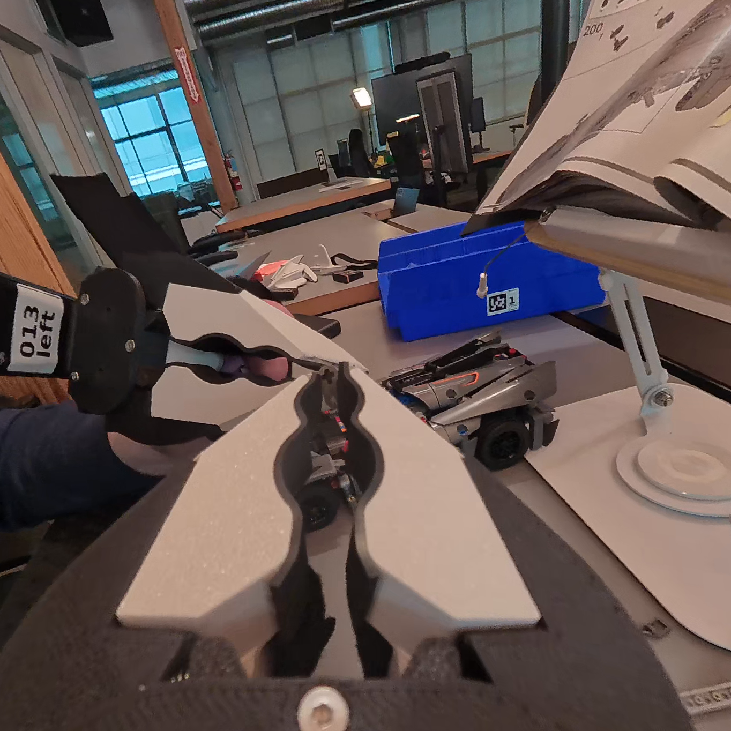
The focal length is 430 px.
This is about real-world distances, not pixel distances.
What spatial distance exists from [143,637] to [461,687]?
43 mm

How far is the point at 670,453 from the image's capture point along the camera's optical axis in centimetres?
32.4

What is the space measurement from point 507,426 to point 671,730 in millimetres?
297

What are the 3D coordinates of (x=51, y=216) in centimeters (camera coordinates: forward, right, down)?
(415.2, -307.7, -141.6)

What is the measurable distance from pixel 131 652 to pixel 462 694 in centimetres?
4.4

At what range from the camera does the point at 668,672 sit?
8.09 inches

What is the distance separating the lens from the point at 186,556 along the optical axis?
0.218 ft

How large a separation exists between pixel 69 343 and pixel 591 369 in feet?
1.515

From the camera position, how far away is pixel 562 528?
292mm

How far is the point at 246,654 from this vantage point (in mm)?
66

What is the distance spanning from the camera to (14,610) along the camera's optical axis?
0.891 feet

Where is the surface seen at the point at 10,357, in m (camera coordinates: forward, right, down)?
(0.180, -0.158, -0.002)

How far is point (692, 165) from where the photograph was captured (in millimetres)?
182

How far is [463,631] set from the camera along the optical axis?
60 millimetres

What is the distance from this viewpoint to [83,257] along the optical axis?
427.4 cm

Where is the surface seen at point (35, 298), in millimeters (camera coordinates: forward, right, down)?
(191, -153, -30)
